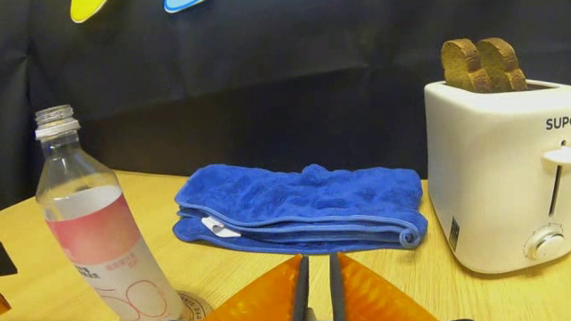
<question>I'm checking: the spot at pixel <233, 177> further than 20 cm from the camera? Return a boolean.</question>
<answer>True</answer>
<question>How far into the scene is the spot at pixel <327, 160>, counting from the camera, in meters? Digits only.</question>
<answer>0.432</answer>
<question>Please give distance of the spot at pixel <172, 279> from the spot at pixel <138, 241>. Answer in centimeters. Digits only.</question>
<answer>12.6</answer>
